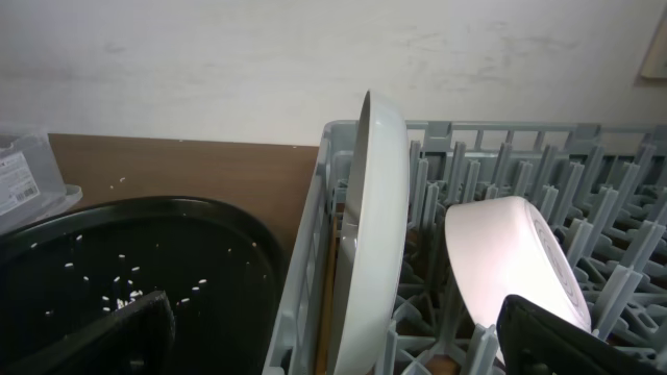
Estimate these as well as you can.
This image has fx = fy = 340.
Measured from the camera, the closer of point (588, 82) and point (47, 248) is point (47, 248).
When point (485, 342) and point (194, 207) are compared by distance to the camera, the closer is point (485, 342).
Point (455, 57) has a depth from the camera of 55 cm.
